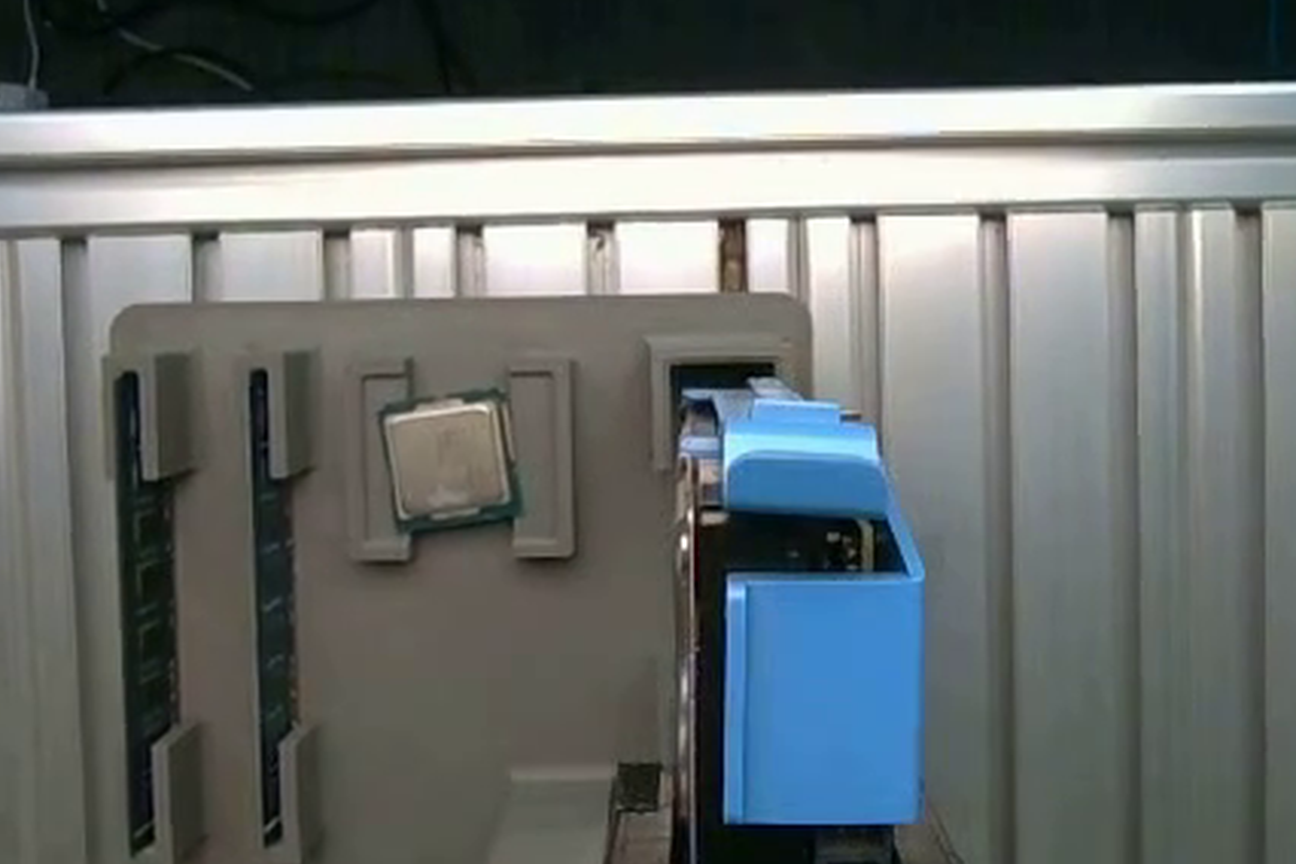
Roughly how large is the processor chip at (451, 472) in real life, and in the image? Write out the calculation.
Actual size ≈ 3.6 cm
Opposite edges: (442, 400), (458, 524)
Size in the image = √((458 − 442)² + (524 − 400)²) = 125 px
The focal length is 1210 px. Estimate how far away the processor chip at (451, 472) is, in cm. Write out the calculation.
Distance = focal length × actual size ÷ size in the image = 1210 × 3.6 ÷ 125 = 34.8 cm
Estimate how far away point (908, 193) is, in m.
0.367
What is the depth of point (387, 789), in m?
0.359
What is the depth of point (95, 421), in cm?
36.2
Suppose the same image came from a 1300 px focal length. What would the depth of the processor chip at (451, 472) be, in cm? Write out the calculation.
Distance = focal length × actual size ÷ size in the image = 1300 × 3.6 ÷ 125 = 37.4 cm
